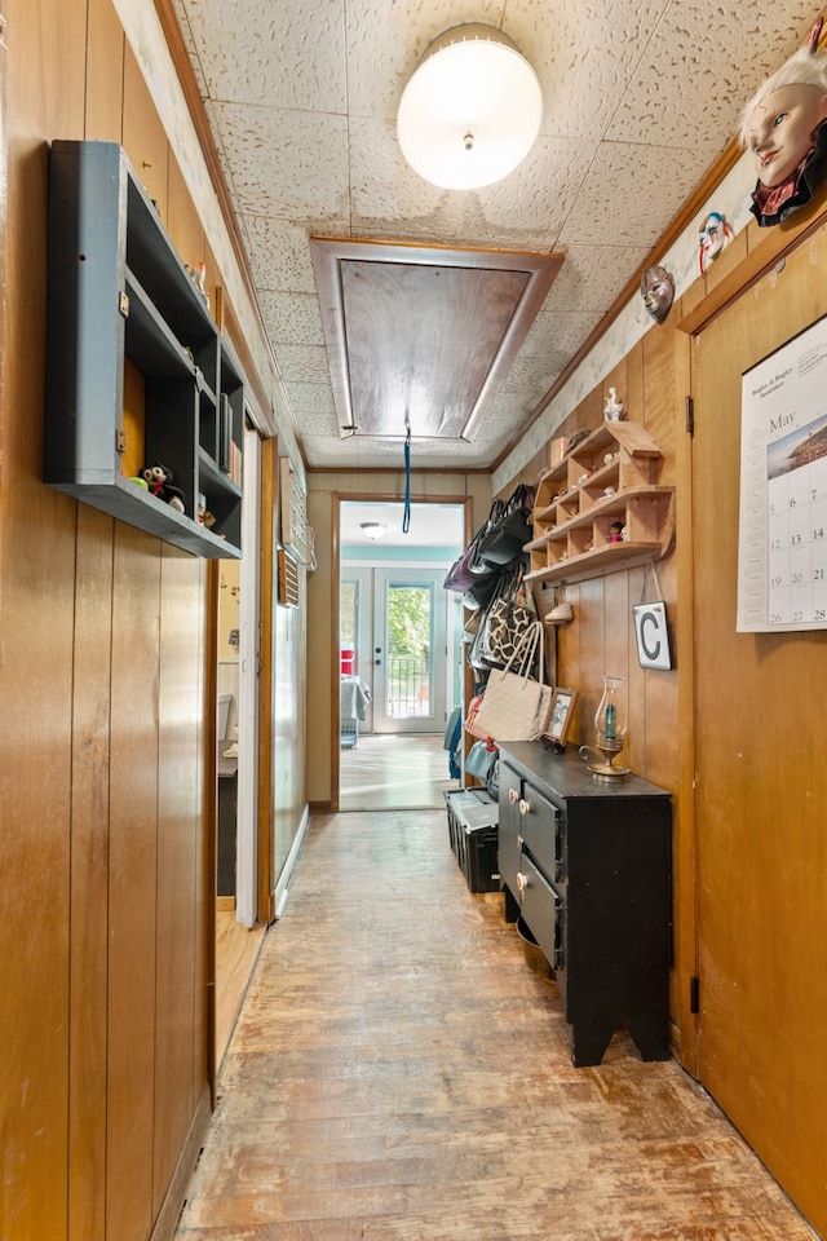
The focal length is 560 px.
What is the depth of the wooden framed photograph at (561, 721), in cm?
241.6
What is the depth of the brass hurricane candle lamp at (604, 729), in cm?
184.8
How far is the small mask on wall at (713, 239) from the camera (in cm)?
143.7
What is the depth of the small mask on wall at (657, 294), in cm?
168.5
